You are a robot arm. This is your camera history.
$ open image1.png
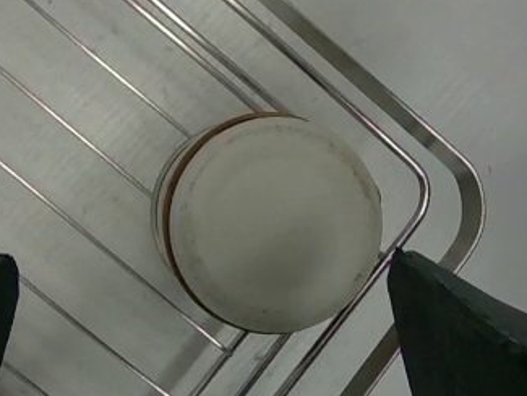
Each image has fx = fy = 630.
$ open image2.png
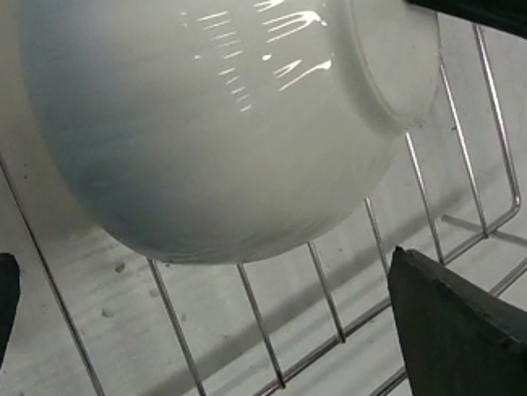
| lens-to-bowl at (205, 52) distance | 12.3 centimeters |
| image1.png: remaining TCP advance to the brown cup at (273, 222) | 2.8 centimeters |
